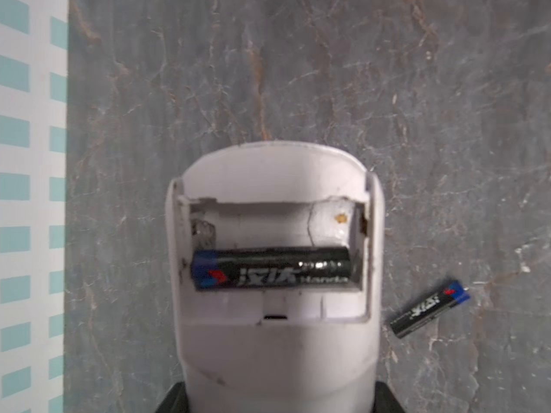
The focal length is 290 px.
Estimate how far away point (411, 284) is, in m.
0.16
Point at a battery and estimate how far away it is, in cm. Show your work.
Pixel: (258, 268)
Opposite edges: (190, 270), (358, 265)
Apparent span = √((358 − 190)² + (270 − 265)²) = 168 px
Real span ≈ 4.6 cm
Distance = focal length × real span / apparent span = 290 × 4.6 / 168 = 7.9 cm
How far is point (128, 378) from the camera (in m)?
0.32
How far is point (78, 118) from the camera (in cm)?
33.2
